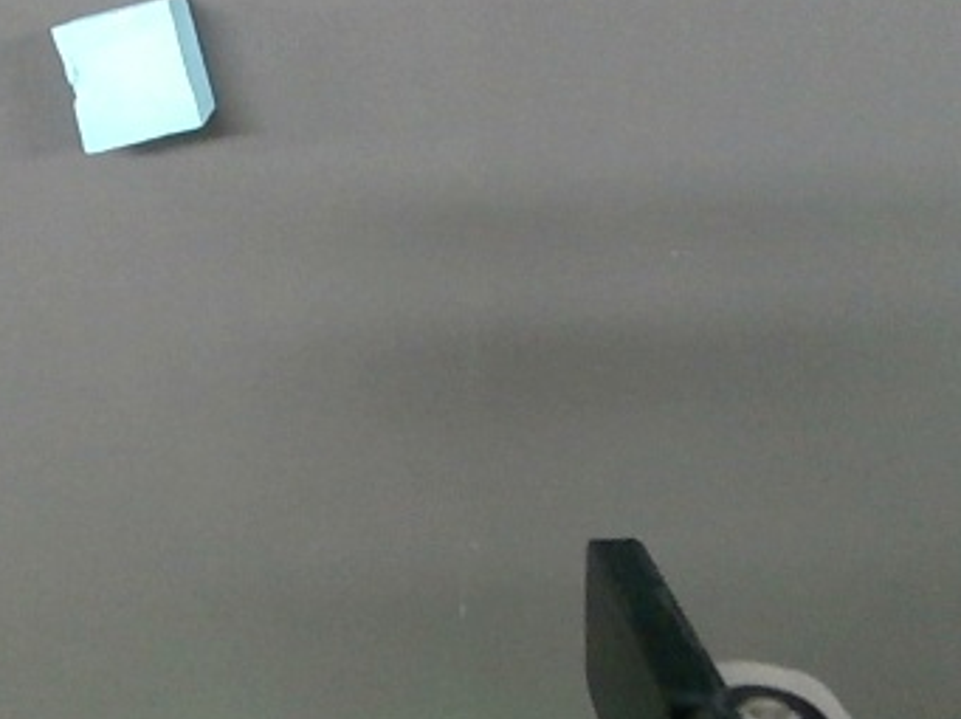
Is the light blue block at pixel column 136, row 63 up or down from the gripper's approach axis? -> up
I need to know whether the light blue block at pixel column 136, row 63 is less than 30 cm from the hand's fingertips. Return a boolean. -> false
